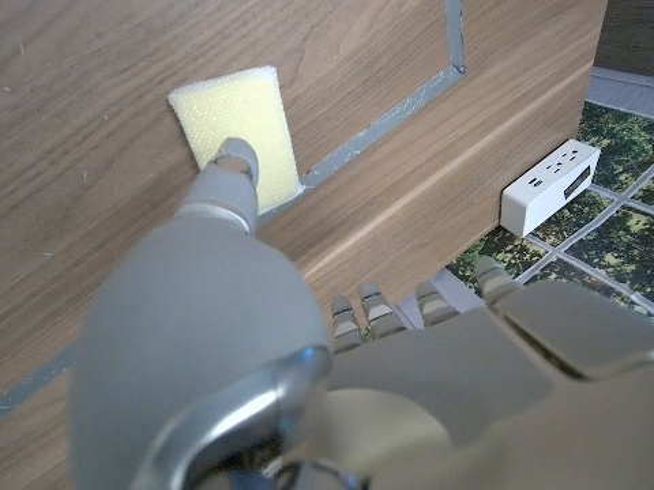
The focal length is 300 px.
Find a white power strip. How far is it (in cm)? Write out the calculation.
Location: (549, 184)
Edges: (534, 166), (565, 204)
Apparent span = sqrt((565 - 534)**2 + (204 - 166)**2) = 49 px
Actual span ~ 7.7 cm
Depth = focal length * actual span / apparent span = 300 * 7.7 / 49 = 47.1 cm
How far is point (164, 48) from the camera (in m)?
0.197
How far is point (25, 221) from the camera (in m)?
0.211
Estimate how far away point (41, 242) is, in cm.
22.2
